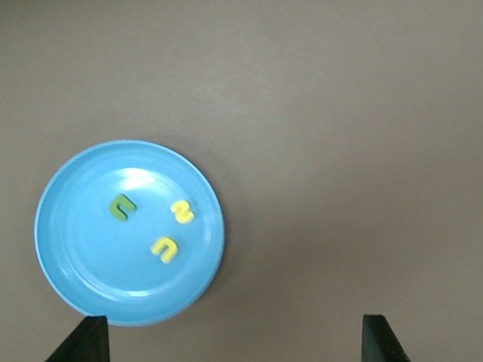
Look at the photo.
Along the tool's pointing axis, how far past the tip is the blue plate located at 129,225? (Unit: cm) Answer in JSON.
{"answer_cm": 30.3}
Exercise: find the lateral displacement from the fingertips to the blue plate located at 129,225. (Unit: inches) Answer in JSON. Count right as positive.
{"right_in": -5.4}
